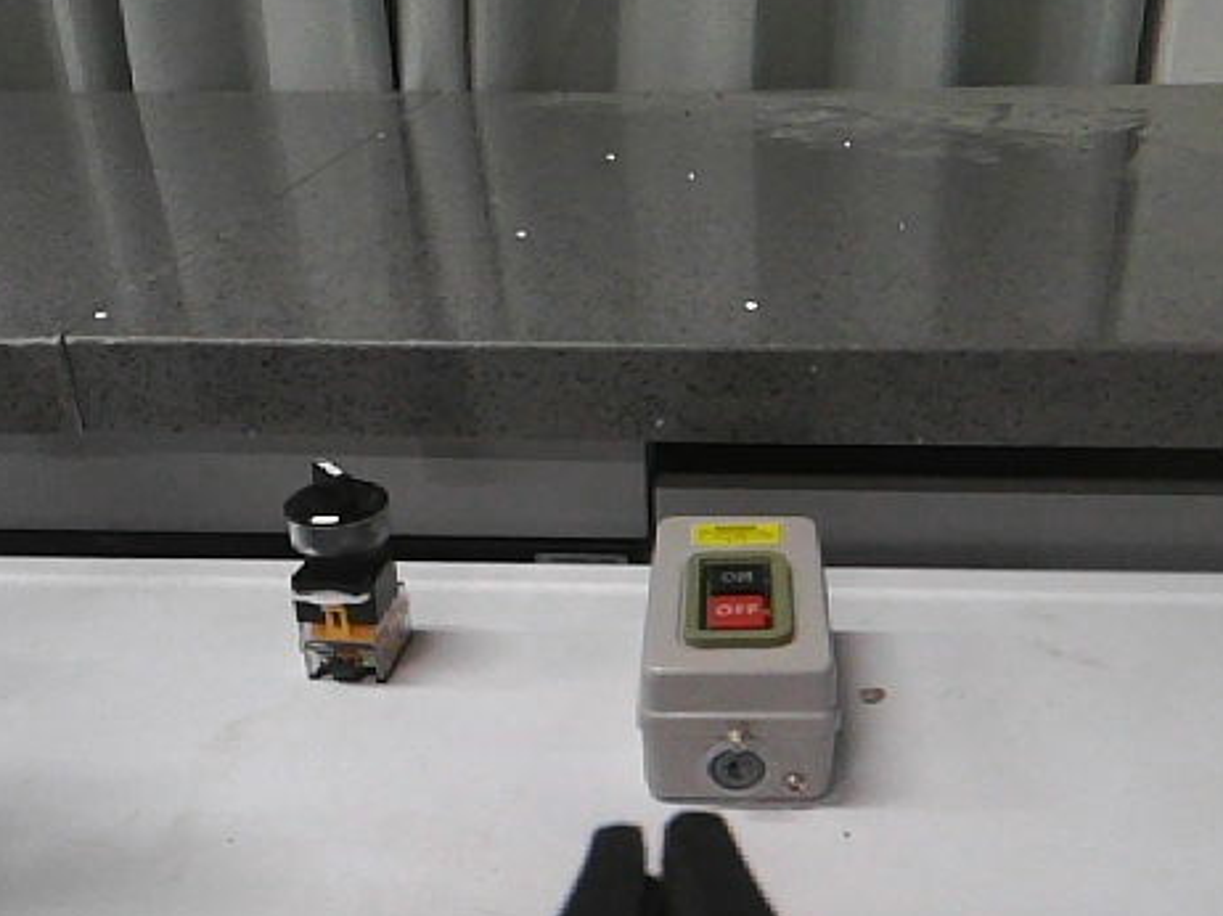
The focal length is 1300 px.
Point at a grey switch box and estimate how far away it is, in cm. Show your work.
Location: (737, 710)
Edge pixels: (644, 659), (832, 659)
Span in the image = 832 - 644 = 188 px
Actual span ~ 5.4 cm
Distance = focal length * actual span / span in the image = 1300 * 5.4 / 188 = 37.3 cm
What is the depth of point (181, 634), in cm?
48.7
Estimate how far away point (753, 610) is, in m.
0.393
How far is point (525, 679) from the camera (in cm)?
45.6
